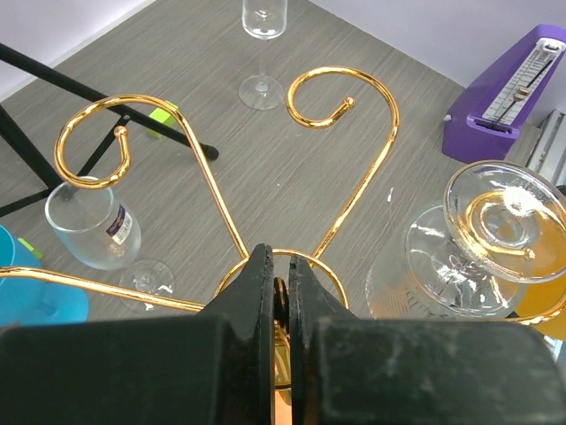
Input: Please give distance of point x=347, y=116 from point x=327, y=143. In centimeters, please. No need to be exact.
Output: About 7 centimetres
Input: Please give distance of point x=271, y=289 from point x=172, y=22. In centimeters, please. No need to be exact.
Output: About 71 centimetres
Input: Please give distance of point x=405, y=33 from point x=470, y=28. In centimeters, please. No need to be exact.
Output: About 11 centimetres
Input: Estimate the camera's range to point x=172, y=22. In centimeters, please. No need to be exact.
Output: About 69 centimetres
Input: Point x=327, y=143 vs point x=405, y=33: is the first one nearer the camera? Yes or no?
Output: Yes
